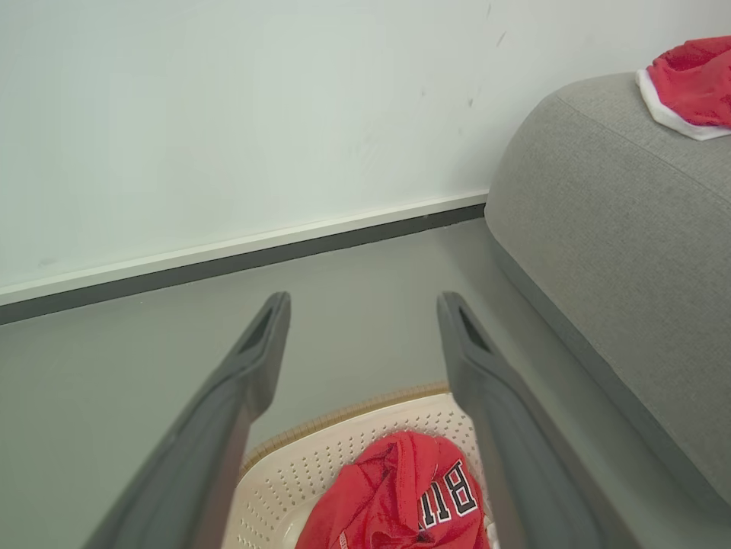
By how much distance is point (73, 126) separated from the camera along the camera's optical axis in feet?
1.41

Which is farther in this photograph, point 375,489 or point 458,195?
point 458,195

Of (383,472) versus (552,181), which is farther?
(552,181)

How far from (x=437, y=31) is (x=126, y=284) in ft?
2.00

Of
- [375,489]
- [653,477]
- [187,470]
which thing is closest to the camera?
[187,470]

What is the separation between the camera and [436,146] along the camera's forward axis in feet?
2.10

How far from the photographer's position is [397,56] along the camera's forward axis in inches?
20.37

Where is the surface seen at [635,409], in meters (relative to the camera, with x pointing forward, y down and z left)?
(0.429, 0.164, -0.329)

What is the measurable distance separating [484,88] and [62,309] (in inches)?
30.34

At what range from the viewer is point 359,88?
529mm

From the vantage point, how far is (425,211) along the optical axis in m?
0.71

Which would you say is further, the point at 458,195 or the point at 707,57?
the point at 458,195

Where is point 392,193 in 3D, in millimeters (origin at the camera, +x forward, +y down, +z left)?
(673, -147, -51)

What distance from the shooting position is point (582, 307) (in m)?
0.46

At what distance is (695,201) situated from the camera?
1.133 ft

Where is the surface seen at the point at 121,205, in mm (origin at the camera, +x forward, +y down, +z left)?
(510, -97, 342)

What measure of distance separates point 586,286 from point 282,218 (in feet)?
1.51

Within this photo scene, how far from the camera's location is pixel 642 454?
469mm

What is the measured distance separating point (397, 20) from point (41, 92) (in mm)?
435

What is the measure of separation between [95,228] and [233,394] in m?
0.57

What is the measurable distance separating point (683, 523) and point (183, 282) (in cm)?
79.3

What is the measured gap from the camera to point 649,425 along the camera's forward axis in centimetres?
41.8

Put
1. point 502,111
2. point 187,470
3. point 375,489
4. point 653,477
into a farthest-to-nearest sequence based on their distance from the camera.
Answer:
point 502,111, point 653,477, point 375,489, point 187,470
